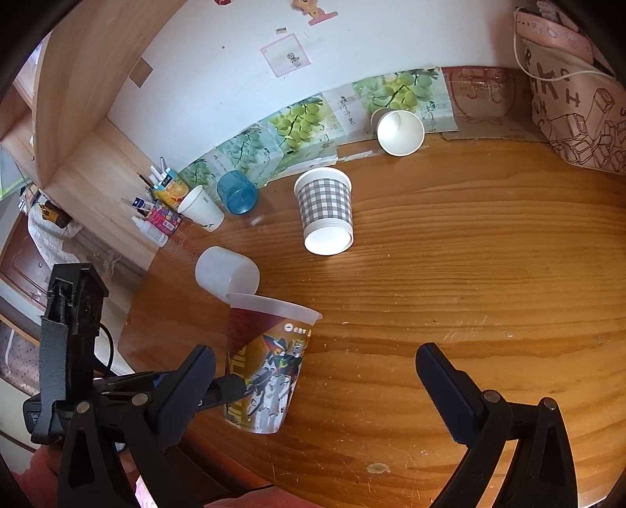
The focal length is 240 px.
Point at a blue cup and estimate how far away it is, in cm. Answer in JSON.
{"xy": [238, 193], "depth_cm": 39.3}
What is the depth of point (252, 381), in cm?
17.1
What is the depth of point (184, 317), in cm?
37.2
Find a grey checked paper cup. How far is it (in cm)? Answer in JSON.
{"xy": [322, 191], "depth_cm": 25.2}
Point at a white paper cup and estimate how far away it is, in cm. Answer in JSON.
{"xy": [398, 129], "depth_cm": 28.1}
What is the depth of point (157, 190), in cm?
54.5
